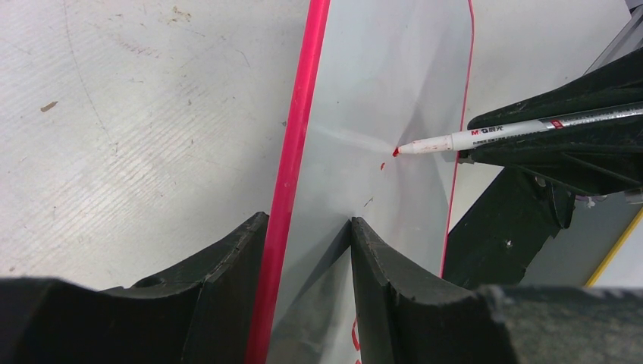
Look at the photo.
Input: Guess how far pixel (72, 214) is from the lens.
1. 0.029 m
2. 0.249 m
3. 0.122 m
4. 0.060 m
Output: 2.
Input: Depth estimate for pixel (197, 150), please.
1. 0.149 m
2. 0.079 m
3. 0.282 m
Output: 3.
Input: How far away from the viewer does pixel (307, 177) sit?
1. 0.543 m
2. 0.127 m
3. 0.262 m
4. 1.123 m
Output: 2.
